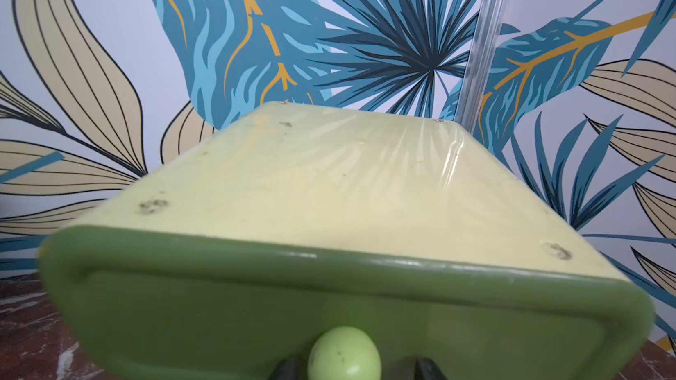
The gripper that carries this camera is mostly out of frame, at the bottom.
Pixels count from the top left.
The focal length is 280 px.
Are the gripper and the top drawer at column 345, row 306 aligned to within 40 millimetres? -> Yes
